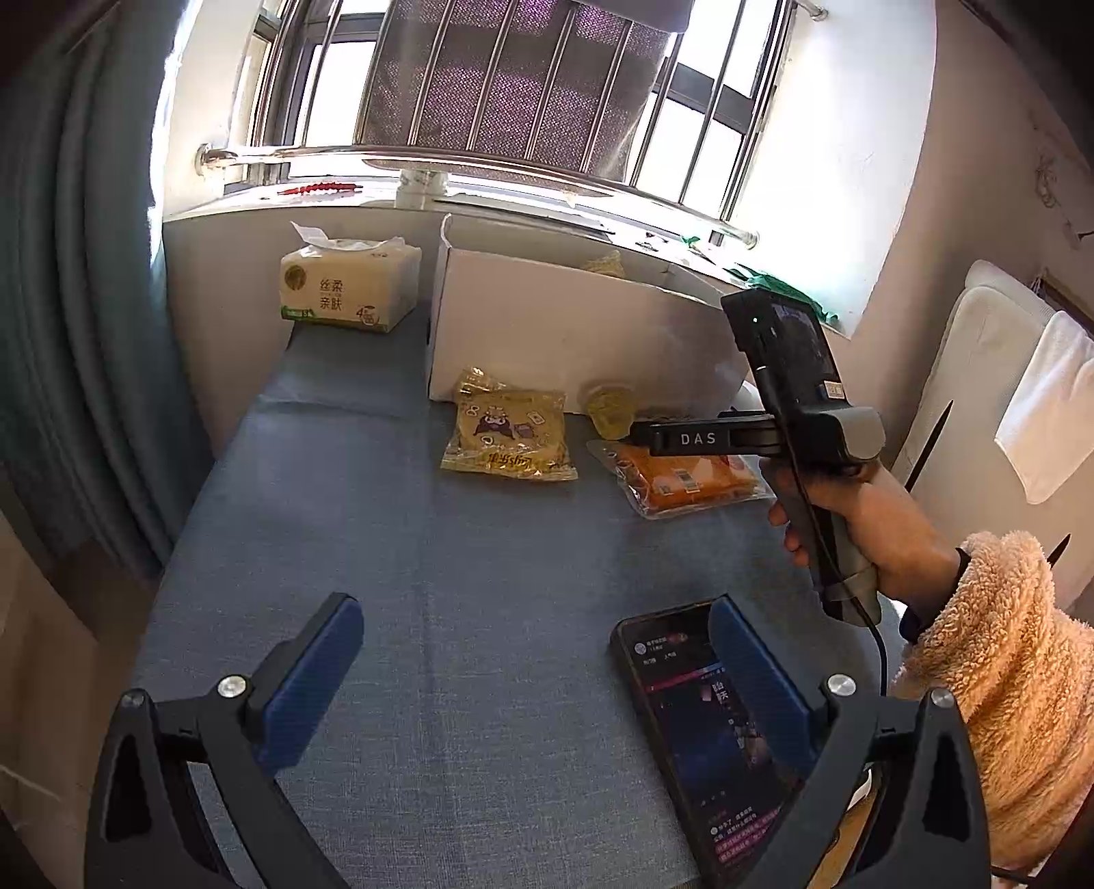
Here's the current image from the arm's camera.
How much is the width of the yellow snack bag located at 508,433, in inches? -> Around 3.0 inches
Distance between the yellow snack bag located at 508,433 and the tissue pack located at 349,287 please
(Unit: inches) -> Around 9.5 inches
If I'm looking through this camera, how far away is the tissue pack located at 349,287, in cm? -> Around 35.5 centimeters
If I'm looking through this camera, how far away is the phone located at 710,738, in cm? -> Around 15.0 centimeters
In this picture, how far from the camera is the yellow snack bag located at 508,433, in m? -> Around 0.277 meters
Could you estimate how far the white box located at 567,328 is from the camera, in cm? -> Around 29.6 centimeters
